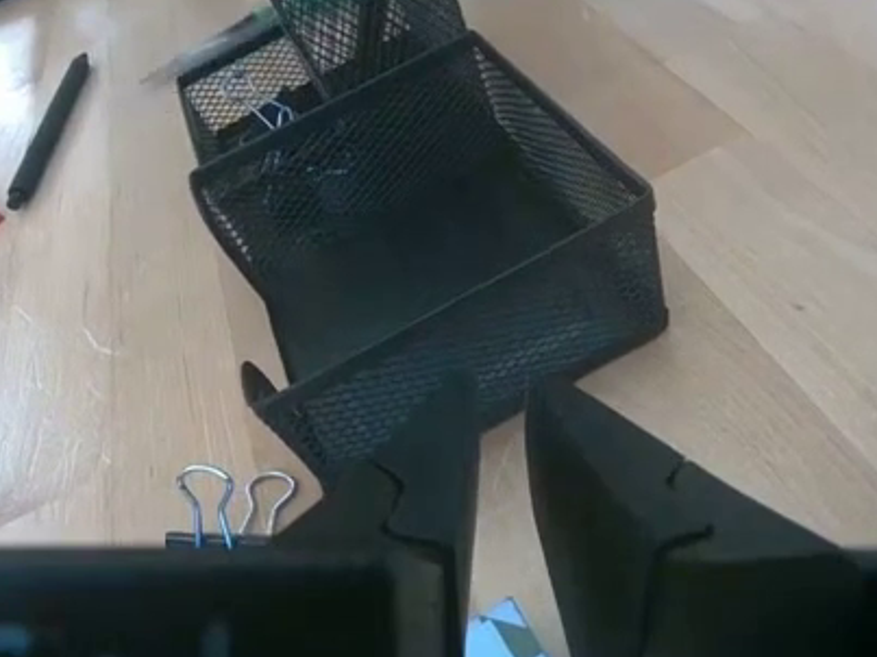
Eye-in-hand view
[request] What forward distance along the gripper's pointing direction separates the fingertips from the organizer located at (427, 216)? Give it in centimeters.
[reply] 15.4
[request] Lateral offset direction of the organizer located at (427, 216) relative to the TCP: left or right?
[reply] left
